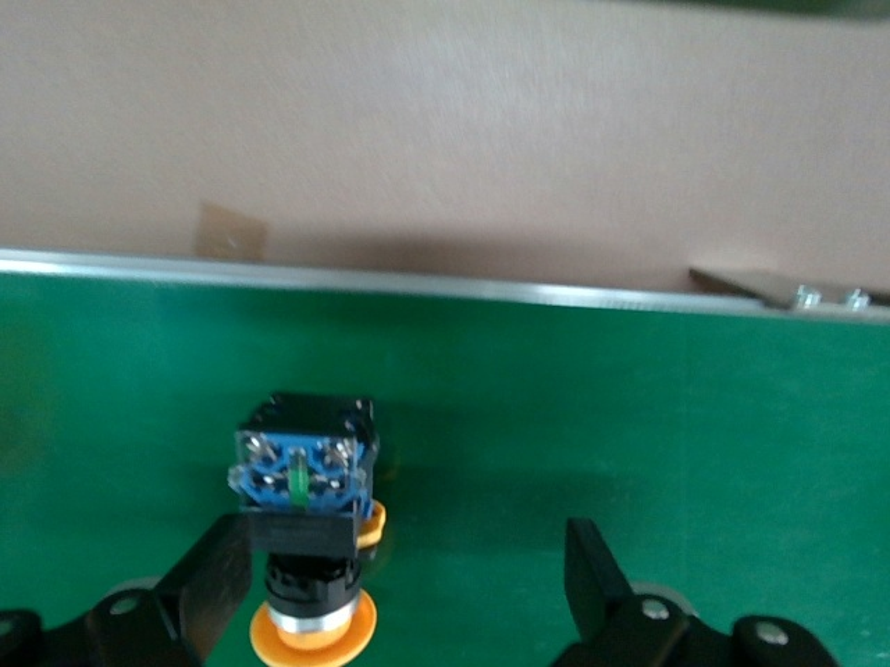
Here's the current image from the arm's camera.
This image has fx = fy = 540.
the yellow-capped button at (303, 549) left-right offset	Left: 0.030 metres.
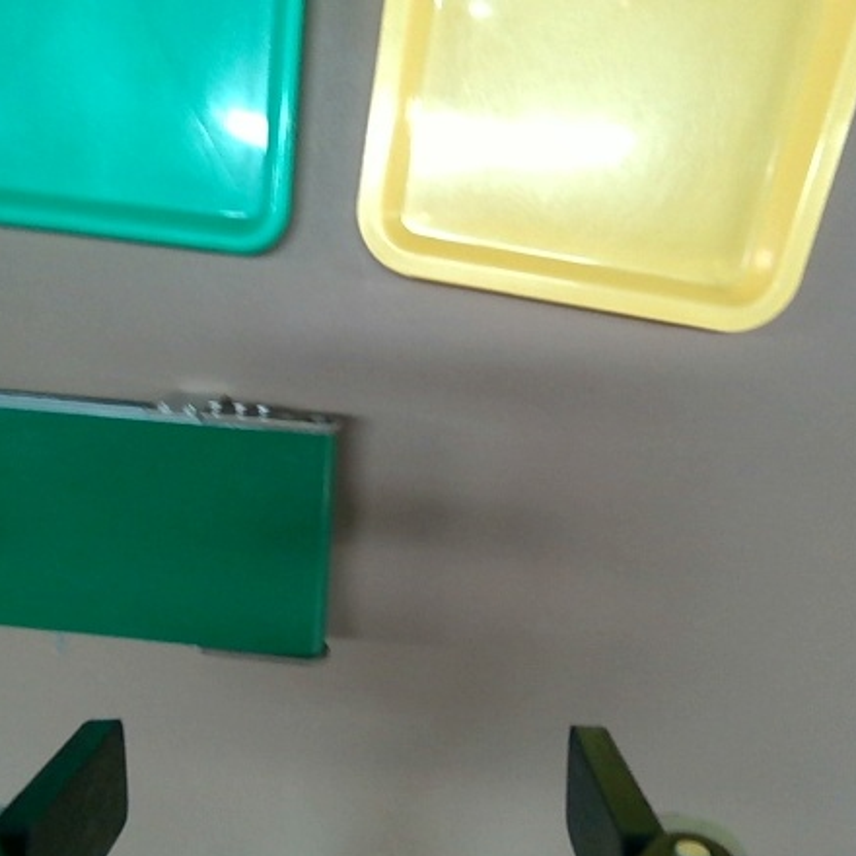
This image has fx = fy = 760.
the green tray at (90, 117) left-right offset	Left: 0.180 metres.
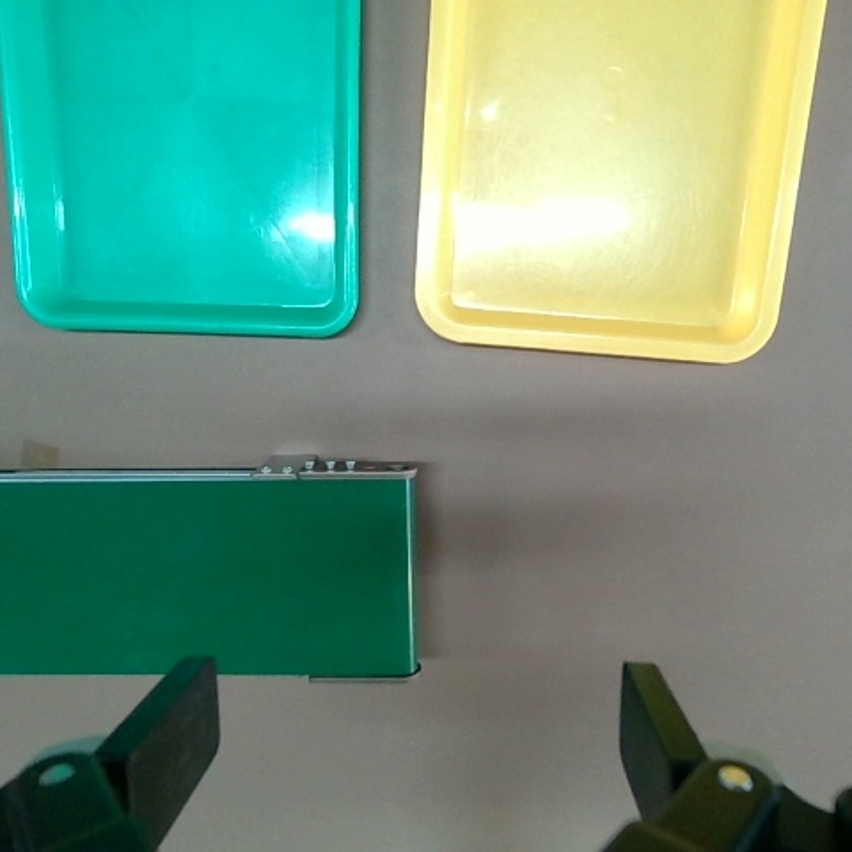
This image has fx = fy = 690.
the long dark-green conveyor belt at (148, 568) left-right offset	Left: 0.218 metres.
